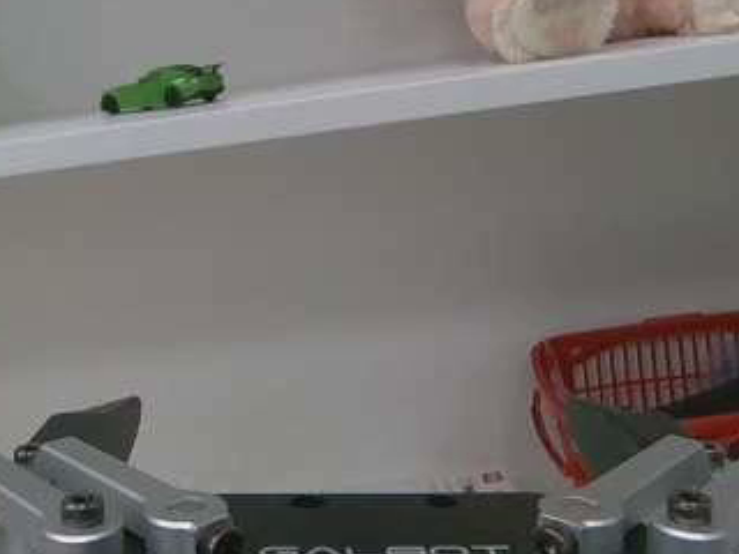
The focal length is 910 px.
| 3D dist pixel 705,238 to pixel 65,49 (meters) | 0.522 |
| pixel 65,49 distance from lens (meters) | 0.675 |
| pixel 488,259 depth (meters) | 0.732 |
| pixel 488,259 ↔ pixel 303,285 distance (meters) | 0.149 |
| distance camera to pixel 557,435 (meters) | 0.658 |
